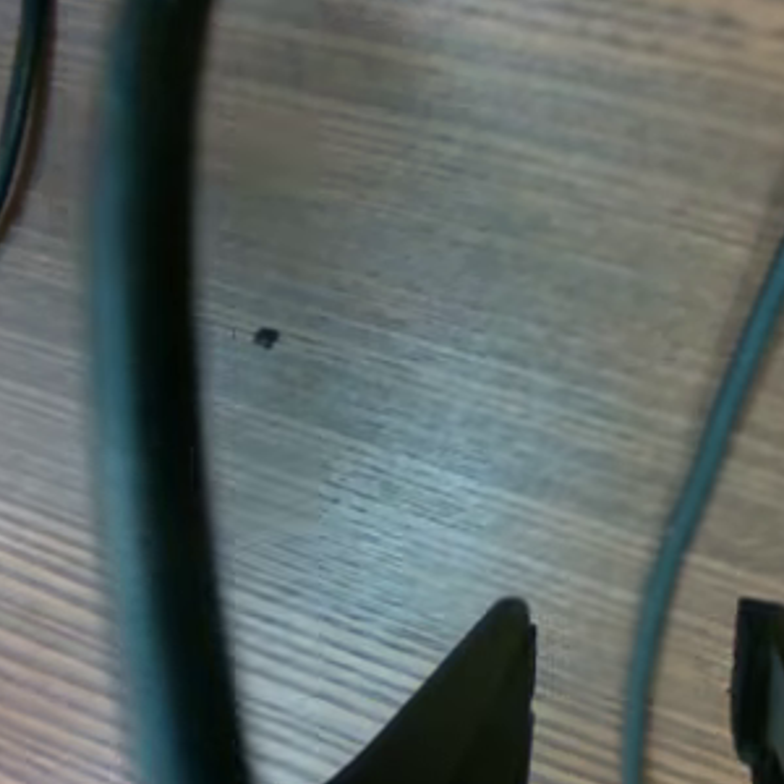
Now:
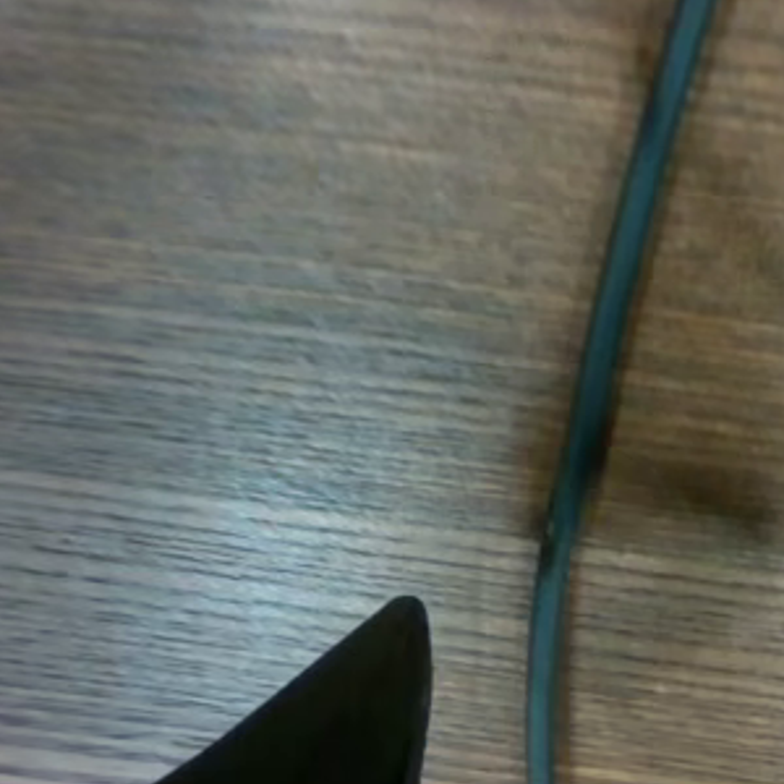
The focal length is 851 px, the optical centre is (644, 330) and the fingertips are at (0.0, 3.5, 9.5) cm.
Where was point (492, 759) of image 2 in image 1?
[604, 689]
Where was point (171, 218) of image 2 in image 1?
[448, 285]
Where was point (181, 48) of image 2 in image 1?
[473, 178]
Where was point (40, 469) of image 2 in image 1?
[336, 429]
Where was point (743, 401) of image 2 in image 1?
out of view
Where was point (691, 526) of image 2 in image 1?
[765, 550]
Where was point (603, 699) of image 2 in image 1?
[685, 662]
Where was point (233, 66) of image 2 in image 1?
[505, 195]
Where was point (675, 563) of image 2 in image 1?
[751, 574]
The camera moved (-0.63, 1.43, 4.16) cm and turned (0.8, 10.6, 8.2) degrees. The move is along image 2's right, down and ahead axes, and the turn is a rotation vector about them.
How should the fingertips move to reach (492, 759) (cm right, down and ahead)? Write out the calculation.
Same point in image 1: (604, 689)
Lens distortion: small
Corrected for the turn = (604, 689) rotated by (-0.8, -10.6, -8.2) degrees = (497, 724)
Shift in y = 724 - 759 = -35 px
Pixels from centre = 724 - 330 = 394 px
Depth = (focal length · move down - pixels from centre · move ahead) / shift = (851 · 1.43 - 394 · 4.16) / (-35) = (1216.93 - 1639.04) / (-35) = -422.11 / (-35) = 12.1 cm
Right of the camera = (x - centre x) · depth / focal length = (492 - 644) · 12.1 / 851 = -2.2 cm
Down from the camera = (y - centre y) · depth / focal length = (759 - 330) · 12.1 / 851 = 6.1 cm
Offset = (right, down, depth) - fingertips = (-2.2, 6.1, 12.1) - (0.0, 3.5, 9.5) = (-2.2, 2.6, 2.6) cm
Would the fingertips close on that exact spot? no
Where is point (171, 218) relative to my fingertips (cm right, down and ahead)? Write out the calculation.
Same point in image 1: (448, 285)
Lens distortion: small
Corrected for the turn = (448, 285) rotated by (-0.8, -10.6, -8.2) degrees = (269, 336)
Shift in y = 336 - 218 = 118 px
Pixels from centre = 336 - 330 = 6 px
Depth = (focal length · move down - pixels from centre · move ahead) / shift = (851 · 1.43 - 6 · 4.16) / 118 = (1216.93 - 24.96) / 118 = 1191.97 / 118 = 10.1 cm
Right of the camera = (x - centre x) · depth / focal length = (171 - 644) · 10.1 / 851 = -5.6 cm
Down from the camera = (y - centre y) · depth / focal length = (218 - 330) · 10.1 / 851 = -1.3 cm
Offset = (right, down, depth) - fingertips = (-5.6, -1.3, 10.1) - (0.0, 3.5, 9.5) = (-5.6, -4.8, 0.6) cm
Would the fingertips close on that exact spot? no
